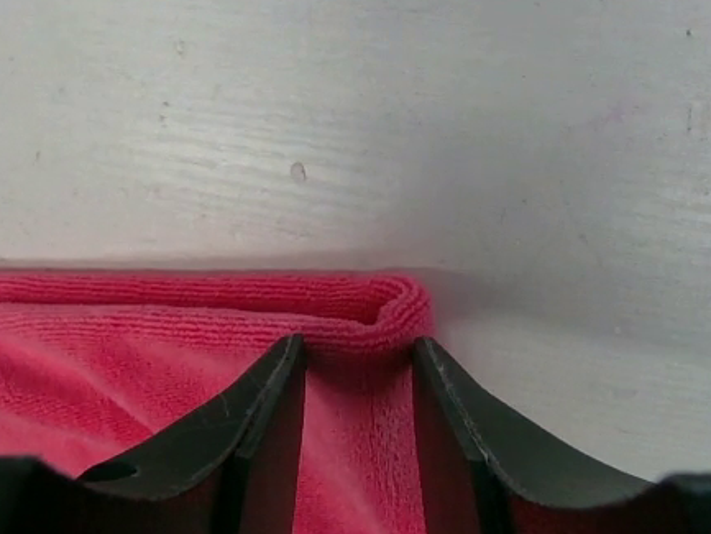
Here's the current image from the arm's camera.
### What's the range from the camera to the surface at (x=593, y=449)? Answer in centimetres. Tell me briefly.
Relative to the camera, the surface at (x=593, y=449) sits at a depth of 17.4 centimetres.

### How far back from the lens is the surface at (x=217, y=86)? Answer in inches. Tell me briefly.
From the viewpoint of this photo, the surface at (x=217, y=86) is 6.2 inches away.

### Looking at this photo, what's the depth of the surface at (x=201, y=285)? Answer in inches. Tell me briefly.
Measured from the camera, the surface at (x=201, y=285) is 7.1 inches away.

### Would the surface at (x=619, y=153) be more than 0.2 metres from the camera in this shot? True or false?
false

